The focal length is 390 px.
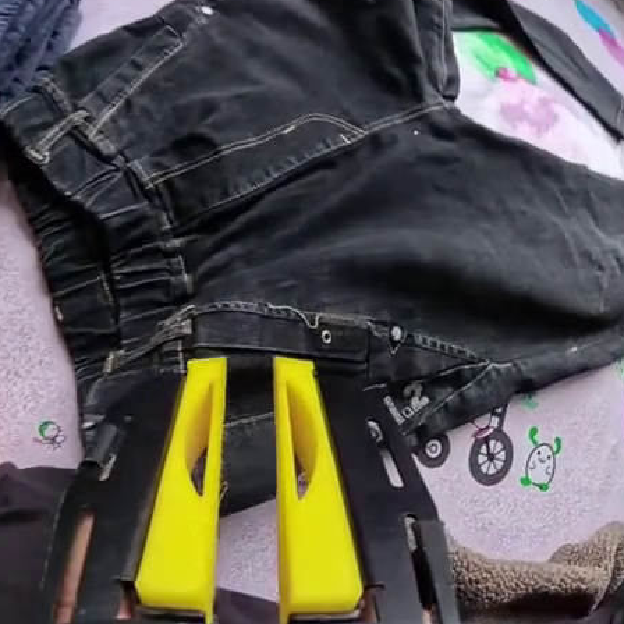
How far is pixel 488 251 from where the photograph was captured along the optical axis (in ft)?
1.03

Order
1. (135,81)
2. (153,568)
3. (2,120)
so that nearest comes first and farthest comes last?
(153,568)
(2,120)
(135,81)

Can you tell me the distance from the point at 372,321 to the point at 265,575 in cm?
18.8

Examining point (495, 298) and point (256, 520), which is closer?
point (256, 520)

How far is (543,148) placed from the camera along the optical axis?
0.38m

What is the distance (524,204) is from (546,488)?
0.26 m

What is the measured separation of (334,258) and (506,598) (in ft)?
0.93

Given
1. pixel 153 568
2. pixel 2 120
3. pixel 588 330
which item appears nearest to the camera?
pixel 153 568

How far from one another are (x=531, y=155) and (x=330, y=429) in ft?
1.28

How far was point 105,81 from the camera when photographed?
0.820 ft

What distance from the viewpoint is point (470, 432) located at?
291 millimetres

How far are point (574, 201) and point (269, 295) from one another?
1.154 ft

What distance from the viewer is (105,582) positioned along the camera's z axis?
1.98 inches

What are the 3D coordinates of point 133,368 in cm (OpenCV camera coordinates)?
(-10.5, 3.2, 21.3)

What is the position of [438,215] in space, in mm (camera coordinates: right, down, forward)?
(101, -77, 305)

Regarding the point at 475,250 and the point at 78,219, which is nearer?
the point at 78,219

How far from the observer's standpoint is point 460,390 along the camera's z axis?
27.8 centimetres

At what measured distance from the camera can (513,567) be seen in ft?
0.78

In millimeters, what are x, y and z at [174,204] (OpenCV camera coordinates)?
(-89, -74, 247)

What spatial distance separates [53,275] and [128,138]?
11.2 cm

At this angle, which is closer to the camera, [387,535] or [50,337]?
[387,535]

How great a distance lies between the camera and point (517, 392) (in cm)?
30.4

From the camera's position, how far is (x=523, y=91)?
1.279 ft
